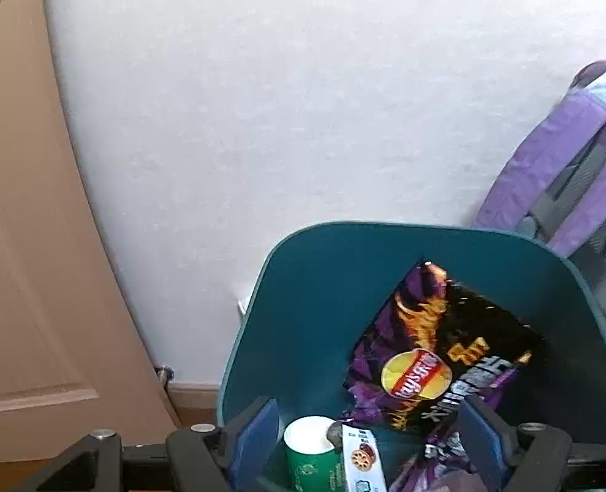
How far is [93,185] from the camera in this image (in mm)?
642

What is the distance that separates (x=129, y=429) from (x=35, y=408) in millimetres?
210

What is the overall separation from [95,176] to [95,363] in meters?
0.330

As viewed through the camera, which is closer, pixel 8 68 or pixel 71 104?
pixel 8 68

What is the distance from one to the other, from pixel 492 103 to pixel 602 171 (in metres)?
0.209

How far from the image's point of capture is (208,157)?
0.622 meters

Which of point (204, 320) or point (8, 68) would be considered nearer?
point (8, 68)

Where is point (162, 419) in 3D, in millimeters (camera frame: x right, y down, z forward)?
(-299, 344, 865)

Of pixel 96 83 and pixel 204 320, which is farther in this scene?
pixel 204 320

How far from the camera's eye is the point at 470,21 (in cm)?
48.7

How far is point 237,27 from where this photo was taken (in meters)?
0.514

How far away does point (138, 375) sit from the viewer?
0.783 meters

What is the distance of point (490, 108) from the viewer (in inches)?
21.73

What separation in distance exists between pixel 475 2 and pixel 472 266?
348mm

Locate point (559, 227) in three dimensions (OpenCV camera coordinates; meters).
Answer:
(0.268, -0.025, 0.431)

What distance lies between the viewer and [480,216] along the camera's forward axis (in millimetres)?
558

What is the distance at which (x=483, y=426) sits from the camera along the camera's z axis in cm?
9.9
